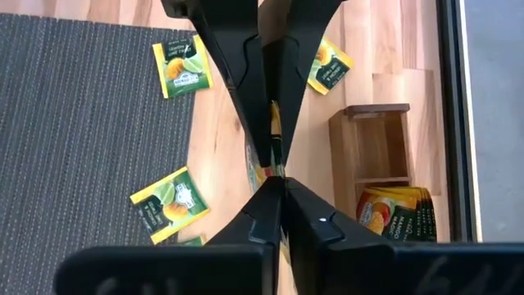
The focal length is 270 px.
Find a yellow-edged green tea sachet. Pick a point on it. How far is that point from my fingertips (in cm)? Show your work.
Where the fingertips would meet: at (286, 190), depth ≈ 10.9 cm
Yellow-edged green tea sachet: at (181, 56), depth ≈ 35.5 cm
Forward = object depth − fingertip depth = 35.5 − 10.9 = 24.6 cm
Right of the fingertips ≈ -11.6 cm
Down from the fingertips ≈ -13.6 cm
Straight-line distance = √(forward² + right² + down²) = √(24.6² + (-11.6)² + (-13.6)²) = 30.4 cm
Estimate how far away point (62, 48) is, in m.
0.354
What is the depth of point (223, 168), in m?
0.340
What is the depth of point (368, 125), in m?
0.346
